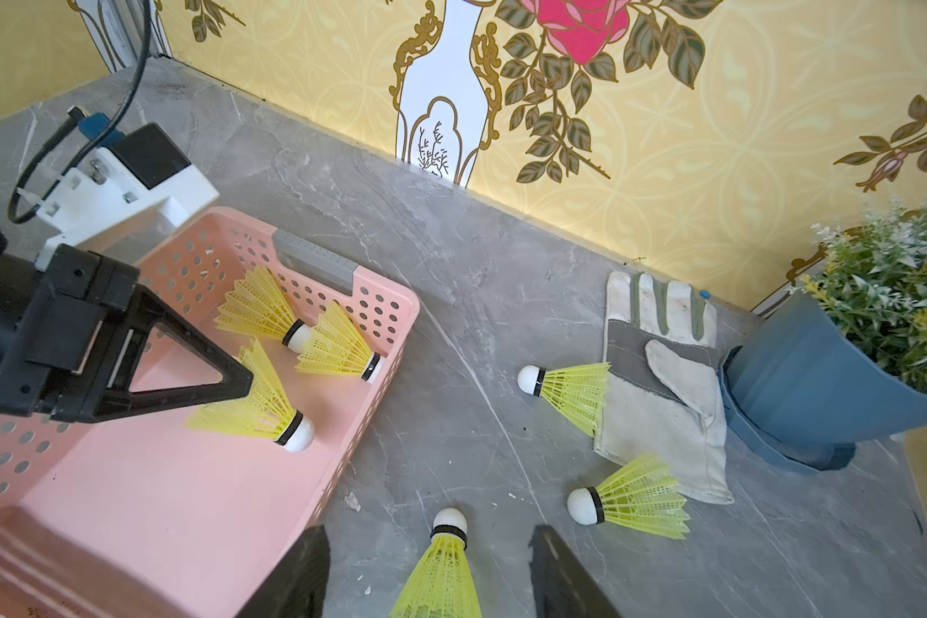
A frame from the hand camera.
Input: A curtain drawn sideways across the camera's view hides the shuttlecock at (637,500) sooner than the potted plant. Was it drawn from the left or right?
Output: left
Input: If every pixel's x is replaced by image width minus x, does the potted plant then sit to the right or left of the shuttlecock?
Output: left
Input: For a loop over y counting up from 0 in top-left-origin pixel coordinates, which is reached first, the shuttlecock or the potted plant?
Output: the potted plant
